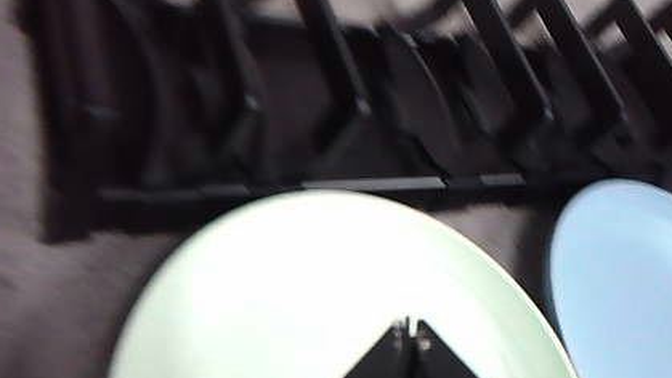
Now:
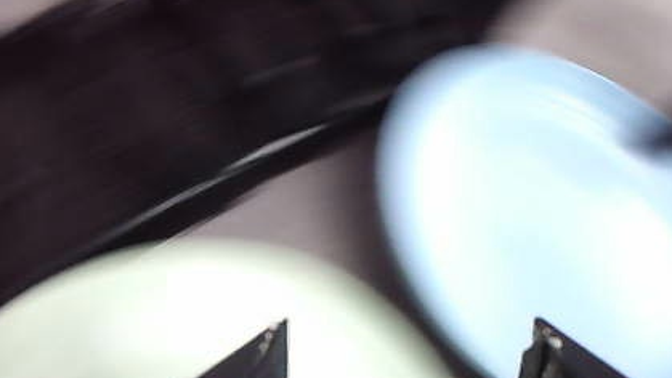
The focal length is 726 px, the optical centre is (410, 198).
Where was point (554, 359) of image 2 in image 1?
on the gripper
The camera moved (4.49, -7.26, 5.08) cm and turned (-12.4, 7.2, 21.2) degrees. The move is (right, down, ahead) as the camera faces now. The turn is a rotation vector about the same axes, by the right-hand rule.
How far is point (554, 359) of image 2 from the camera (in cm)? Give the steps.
Same point in image 1: it moves with the camera, so can't triangulate
Depth ≈ 11.3 cm
